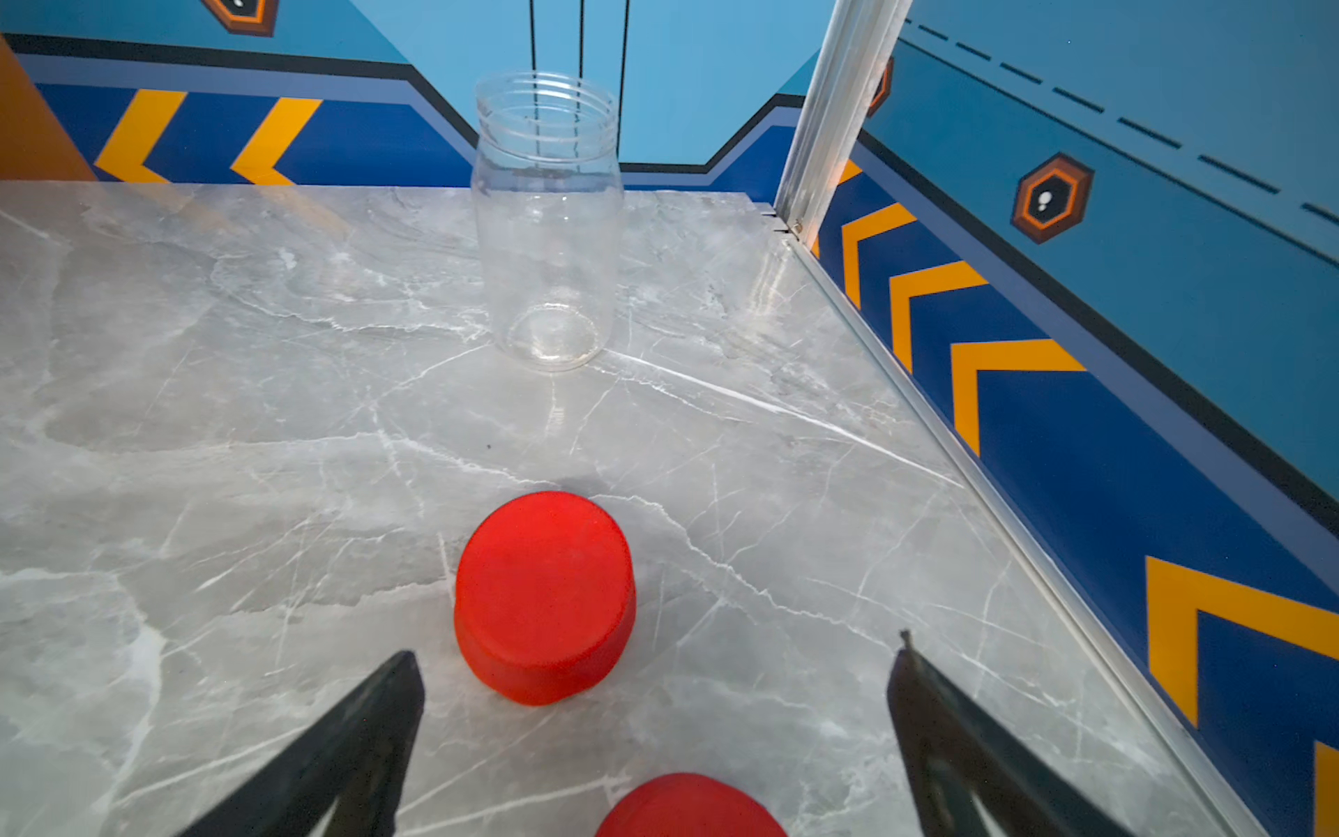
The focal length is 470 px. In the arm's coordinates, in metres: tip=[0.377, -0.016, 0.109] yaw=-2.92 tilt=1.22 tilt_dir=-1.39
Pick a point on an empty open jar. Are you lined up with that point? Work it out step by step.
Empty open jar: at (546, 217)
Spot straight below the gripper: (622, 764)
Gap right in the picture ~ -0.053 m
Gap up in the picture ~ 0.179 m
Picture right, in the arm's axes = (cos(yaw), sin(yaw)) = (cos(-2.92), sin(-2.92)) = (-0.976, -0.220)
Picture up, in the arm's axes = (-sin(yaw), cos(yaw)) = (0.220, -0.976)
Move = gap right * picture right + gap up * picture up = -0.053 * (-0.976, -0.220) + 0.179 * (0.220, -0.976) = (0.091, -0.163) m
Goal = tip + move = (0.377, -0.016) + (0.091, -0.163) = (0.468, -0.179) m
Distance to move = sqrt(0.091**2 + (-0.163)**2) = 0.187 m
Lined up (within 0.02 m)? 0.187 >= 0.02, so no
